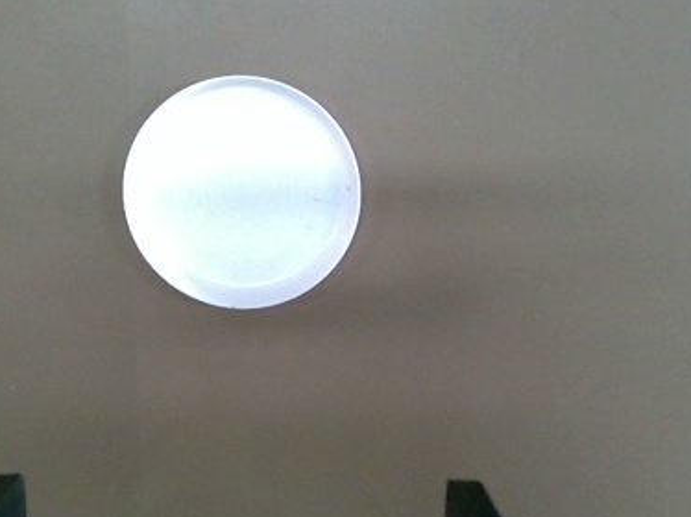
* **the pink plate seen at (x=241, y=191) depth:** 565 mm
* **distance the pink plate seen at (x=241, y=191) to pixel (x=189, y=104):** 79 mm
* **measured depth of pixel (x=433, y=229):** 588 mm
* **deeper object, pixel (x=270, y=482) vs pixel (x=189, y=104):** pixel (x=270, y=482)
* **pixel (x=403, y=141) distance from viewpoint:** 566 mm
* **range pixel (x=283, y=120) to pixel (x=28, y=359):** 299 mm
